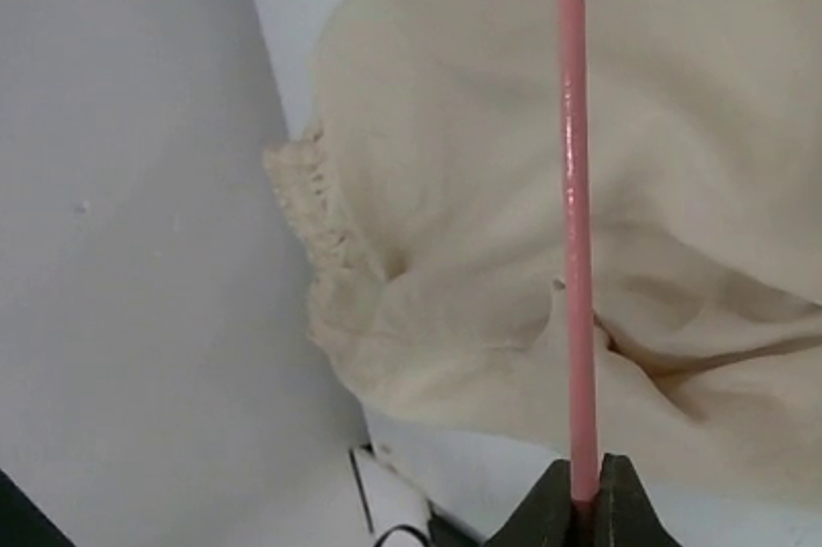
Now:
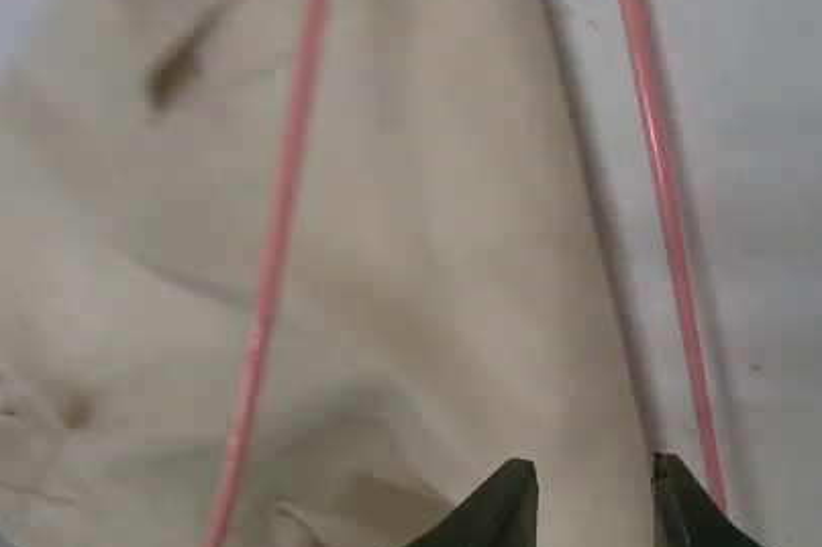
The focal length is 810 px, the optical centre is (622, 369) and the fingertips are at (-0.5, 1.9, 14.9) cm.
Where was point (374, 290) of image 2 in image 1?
[660, 56]
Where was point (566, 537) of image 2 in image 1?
[819, 279]
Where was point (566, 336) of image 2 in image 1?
out of view
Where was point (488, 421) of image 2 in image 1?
[754, 156]
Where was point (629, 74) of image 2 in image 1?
out of view
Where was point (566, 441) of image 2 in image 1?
out of view
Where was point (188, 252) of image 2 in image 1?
[500, 59]
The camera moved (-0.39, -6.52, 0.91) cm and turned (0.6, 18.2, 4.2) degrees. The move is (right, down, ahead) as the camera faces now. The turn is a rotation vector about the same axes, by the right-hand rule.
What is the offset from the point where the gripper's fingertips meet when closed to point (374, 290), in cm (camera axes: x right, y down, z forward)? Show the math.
Match in image 1: (660, 56)
Lens distortion: small
Corrected for the turn = (660, 56) rotated by (-0.6, -18.2, -4.2) degrees = (374, 61)
Disparity in y = 61 − 290 = -229 px
Pixels from centre = 61 − 369 = -308 px
Depth = (focal length × move down − pixels from centre × move ahead) / disparity = (810 × (-6.52) − (-308) × 0.91) / (-229) = (-5281.2 − (-280.28)) / (-229) = -5000.92 / (-229) = 21.8 cm
Right of the camera = (x − centre x) × depth / focal length = (374 − 622) × 21.8 / 810 = -6.7 cm
Down from the camera = (y − centre y) × depth / focal length = (290 − 369) × 21.8 / 810 = -2.1 cm
From the fingertips = (right, down, depth) − fingertips = (-6.7, -2.1, 21.8) − (-0.5, 1.9, 14.9) = (-6.2, -4.0, 6.9) cm
Between the fingers? no
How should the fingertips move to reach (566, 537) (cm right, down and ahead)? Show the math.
Match in image 1: (819, 279)
Lens distortion: small
Corrected for the turn = (819, 279) rotated by (-0.6, -18.2, -4.2) degrees = (551, 285)
Disparity in y = 285 − 537 = -252 px
Pixels from centre = 285 − 369 = -84 px
Depth = (focal length × move down − pixels from centre × move ahead) / disparity = (810 × (-6.52) − (-84) × 0.91) / (-252) = (-5281.2 − (-76.44)) / (-252) = -5204.76 / (-252) = 20.7 cm
Right of the camera = (x − centre x) × depth / focal length = (566 − 622) × 20.7 / 810 = -1.4 cm
Down from the camera = (y − centre y) × depth / focal length = (537 − 369) × 20.7 / 810 = 4.3 cm
From the fingertips = (right, down, depth) − fingertips = (-1.4, 4.3, 20.7) − (-0.5, 1.9, 14.9) = (-0.9, 2.4, 5.8) cm
Between the fingers? no
